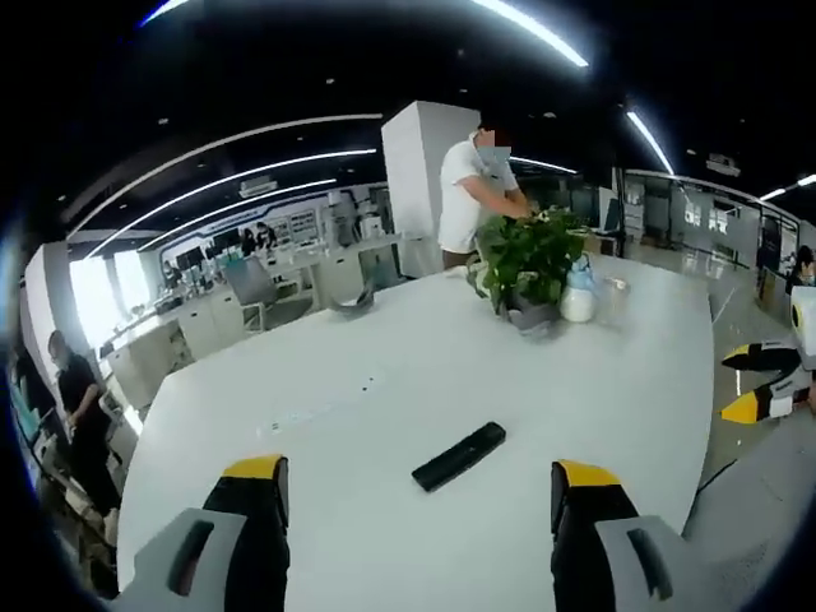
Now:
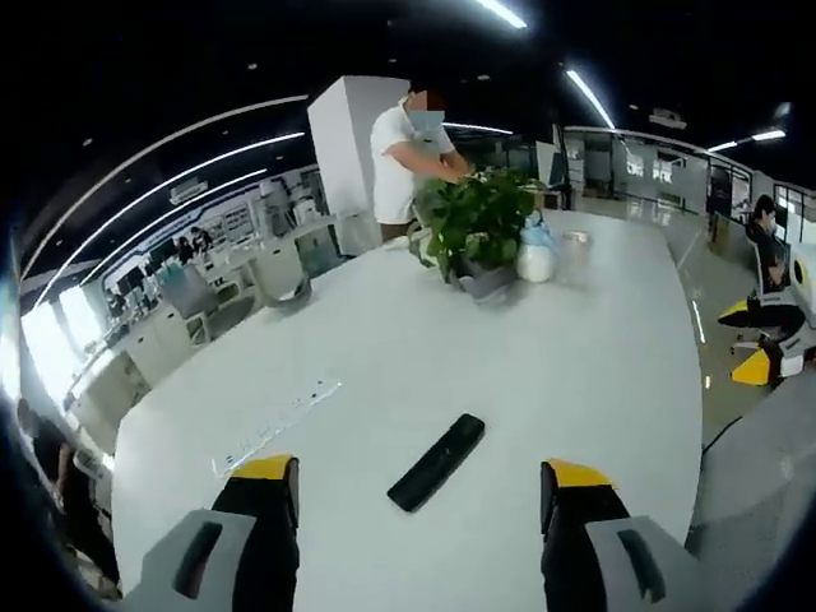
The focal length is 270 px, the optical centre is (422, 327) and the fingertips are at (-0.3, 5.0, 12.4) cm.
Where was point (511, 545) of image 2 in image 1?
[520, 535]
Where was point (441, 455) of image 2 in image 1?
[465, 451]
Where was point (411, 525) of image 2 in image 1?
[428, 505]
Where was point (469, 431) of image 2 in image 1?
[493, 435]
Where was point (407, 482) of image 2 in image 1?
[431, 466]
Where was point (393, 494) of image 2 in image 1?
[417, 474]
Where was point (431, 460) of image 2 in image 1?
[455, 453]
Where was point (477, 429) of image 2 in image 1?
[499, 435]
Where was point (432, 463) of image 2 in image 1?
[455, 455]
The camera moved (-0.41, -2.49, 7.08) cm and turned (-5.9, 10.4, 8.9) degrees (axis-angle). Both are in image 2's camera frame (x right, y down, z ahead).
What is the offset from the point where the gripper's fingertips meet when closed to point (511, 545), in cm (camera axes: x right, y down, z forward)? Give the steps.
Match in image 1: (520, 535)
Lens distortion: too large to triangulate
Estimated depth ≈ 19.6 cm
Right of the camera ≈ 9.1 cm
Down from the camera ≈ 22.2 cm
Offset = (right, down, depth) - fingertips = (9.1, 22.2, 19.6) - (-0.3, 5.0, 12.4) = (9.4, 17.2, 7.2) cm
Between the fingers? no
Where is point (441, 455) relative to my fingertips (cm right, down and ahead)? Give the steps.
Match in image 1: (465, 451)
Lens distortion: small
With the camera's turn undone = (465, 451) rotated by (5.9, -10.4, -8.9) degrees = (431, 413)
Parallax in y = 413 - 455 = -42 px
Pixels from centre = 413 - 327 = 86 px
Depth = (focal length · move down - pixels from centre · move ahead) / parallax = (270 · (-2.49) - 86 · 7.08) / (-42) = (-672.3 - 608.88) / (-42) = -1281.18 / (-42) = 30.5 cm
Right of the camera ≈ 2.4 cm
Down from the camera ≈ 15.9 cm
Offset = (right, down, depth) - fingertips = (2.4, 15.9, 30.5) - (-0.3, 5.0, 12.4) = (2.7, 10.9, 18.1) cm
Between the fingers? no
